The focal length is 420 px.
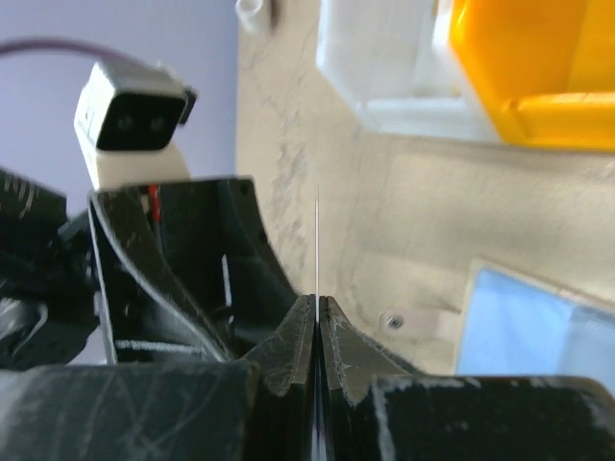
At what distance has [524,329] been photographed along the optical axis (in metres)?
0.23

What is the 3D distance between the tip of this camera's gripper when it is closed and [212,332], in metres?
0.07

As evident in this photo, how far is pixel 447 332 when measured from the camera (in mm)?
283

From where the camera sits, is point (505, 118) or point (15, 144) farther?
point (15, 144)

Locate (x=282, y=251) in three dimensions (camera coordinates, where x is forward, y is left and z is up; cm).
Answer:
(52.7, 3.1, -2.6)

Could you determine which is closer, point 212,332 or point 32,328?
point 212,332

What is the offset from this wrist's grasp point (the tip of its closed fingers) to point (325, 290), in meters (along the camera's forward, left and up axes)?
(0.288, -0.015, -0.035)

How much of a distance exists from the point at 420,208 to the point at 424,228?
1.5 cm

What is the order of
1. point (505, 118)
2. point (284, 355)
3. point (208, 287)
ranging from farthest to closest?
point (208, 287), point (505, 118), point (284, 355)

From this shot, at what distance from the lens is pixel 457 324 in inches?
10.82

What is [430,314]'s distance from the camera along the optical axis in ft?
0.98

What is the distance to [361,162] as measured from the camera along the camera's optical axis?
368 mm

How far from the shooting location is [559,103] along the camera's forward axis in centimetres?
16.5

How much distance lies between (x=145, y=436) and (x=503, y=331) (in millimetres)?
247

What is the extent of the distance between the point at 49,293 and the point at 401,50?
29.4 cm

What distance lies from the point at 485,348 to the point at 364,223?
153mm

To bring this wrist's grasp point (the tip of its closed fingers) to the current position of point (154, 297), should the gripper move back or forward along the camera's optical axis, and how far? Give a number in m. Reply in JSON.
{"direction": "forward", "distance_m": 0.048}

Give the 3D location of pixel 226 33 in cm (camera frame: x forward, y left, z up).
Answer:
(68.7, 13.2, 32.2)

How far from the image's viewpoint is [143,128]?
0.737 feet

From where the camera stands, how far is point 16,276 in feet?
0.86

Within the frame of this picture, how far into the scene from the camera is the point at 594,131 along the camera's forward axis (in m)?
0.16

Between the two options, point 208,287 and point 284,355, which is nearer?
point 284,355

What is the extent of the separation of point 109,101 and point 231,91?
53.7cm

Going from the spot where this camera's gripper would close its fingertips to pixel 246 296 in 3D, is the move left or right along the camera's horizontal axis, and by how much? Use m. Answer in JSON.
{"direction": "left", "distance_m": 0.040}

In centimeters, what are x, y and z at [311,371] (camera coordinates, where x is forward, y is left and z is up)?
(8.1, -0.1, -2.8)

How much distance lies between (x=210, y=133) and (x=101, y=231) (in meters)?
0.53

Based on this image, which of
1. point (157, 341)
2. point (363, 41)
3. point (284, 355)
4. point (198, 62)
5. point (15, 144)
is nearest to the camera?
point (284, 355)
